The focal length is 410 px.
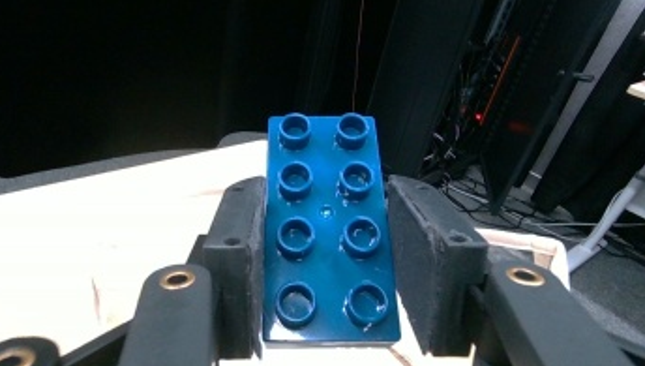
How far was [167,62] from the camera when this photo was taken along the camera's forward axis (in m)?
1.343

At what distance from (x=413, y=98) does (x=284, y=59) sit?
0.533 metres

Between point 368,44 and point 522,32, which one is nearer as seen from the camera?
point 368,44

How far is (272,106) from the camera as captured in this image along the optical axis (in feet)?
5.593

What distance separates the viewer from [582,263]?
1734 mm

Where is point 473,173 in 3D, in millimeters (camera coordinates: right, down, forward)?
(796, -50, 2223)

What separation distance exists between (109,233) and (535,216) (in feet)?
6.520

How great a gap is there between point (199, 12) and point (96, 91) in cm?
42.1

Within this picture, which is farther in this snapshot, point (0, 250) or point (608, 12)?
point (608, 12)

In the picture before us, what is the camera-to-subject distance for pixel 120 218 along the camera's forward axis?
1.556ft

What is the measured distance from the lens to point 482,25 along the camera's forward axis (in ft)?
6.342

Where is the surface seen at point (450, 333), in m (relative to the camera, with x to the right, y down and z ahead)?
(0.024, 0.029, 0.079)

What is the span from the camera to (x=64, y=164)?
1315mm

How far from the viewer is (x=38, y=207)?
460 mm

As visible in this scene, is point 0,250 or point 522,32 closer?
point 0,250

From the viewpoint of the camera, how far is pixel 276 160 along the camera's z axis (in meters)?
0.135

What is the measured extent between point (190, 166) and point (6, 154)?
0.983m

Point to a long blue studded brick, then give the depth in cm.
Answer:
(327,229), 11.2 cm
